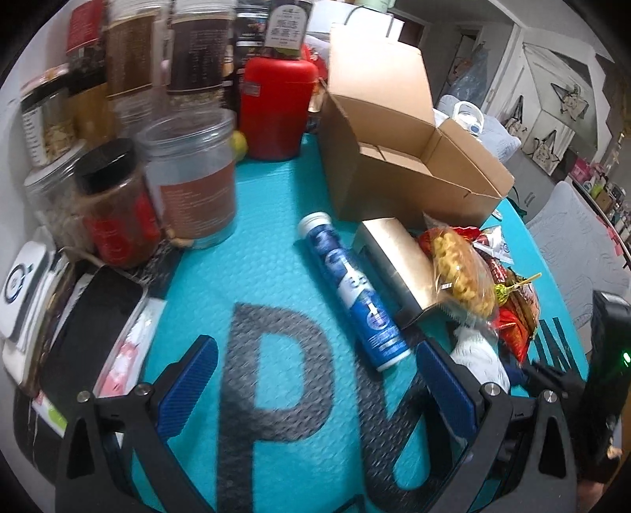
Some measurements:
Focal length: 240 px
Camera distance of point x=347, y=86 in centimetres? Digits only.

34.0

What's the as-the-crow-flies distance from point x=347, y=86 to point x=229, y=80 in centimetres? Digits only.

20.5

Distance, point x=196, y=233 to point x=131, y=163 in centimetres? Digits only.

8.5

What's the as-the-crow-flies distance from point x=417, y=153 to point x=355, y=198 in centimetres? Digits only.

30.9

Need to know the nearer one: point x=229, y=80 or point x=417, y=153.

point x=229, y=80

